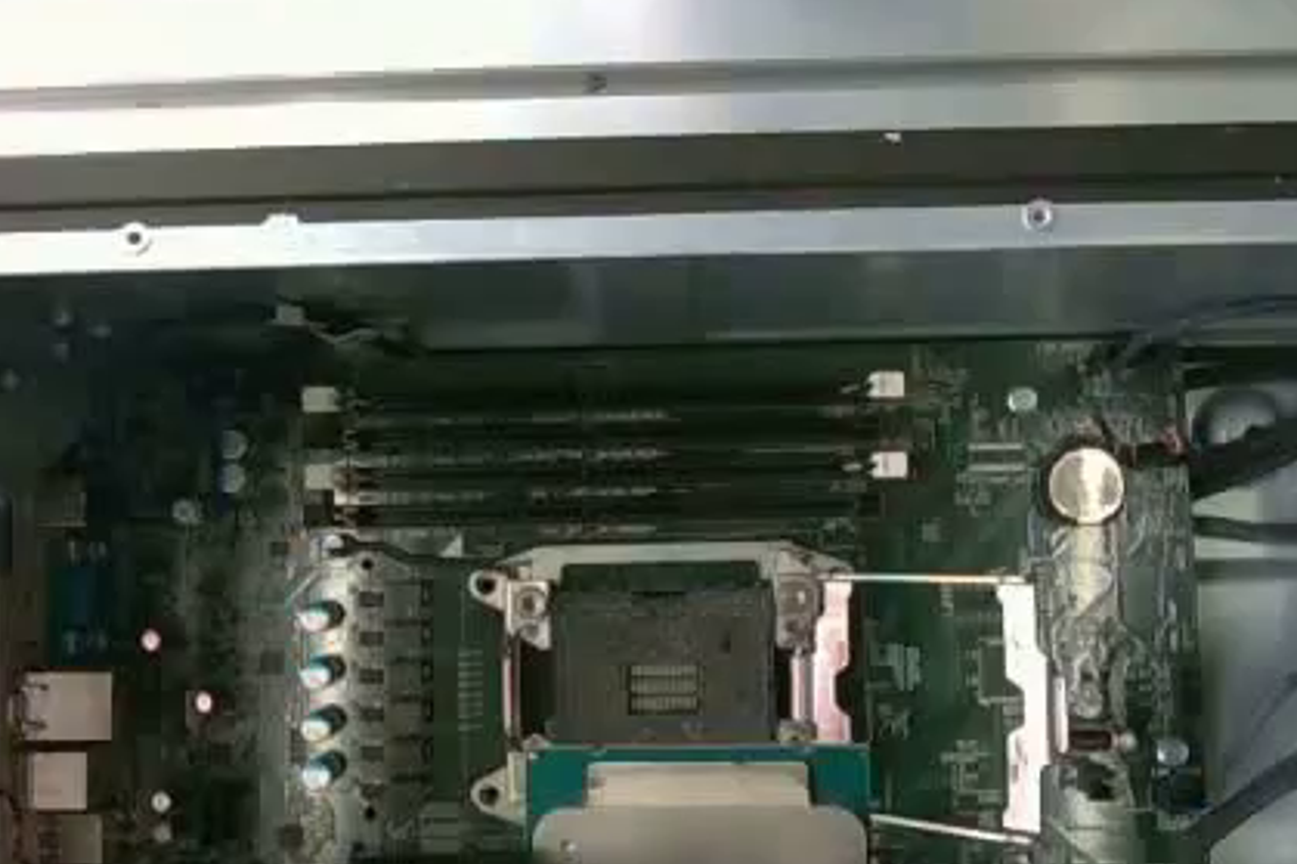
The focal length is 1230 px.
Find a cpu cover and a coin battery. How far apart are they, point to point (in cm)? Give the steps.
Cpu cover: pixel (1026, 710), depth ≈ 31.5 cm
Coin battery: pixel (1081, 487), depth ≈ 32.5 cm
Offset across the image ≈ 6.0 cm
Depth offset = 32.5 - 31.5 = 1.0 cm
Straight-line distance = √(offset across the image² + depth offset²) = √(6.0² + 1.0²) = 6.1 cm
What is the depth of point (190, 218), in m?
0.189
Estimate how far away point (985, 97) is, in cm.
35.9
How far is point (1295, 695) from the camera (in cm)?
33.8
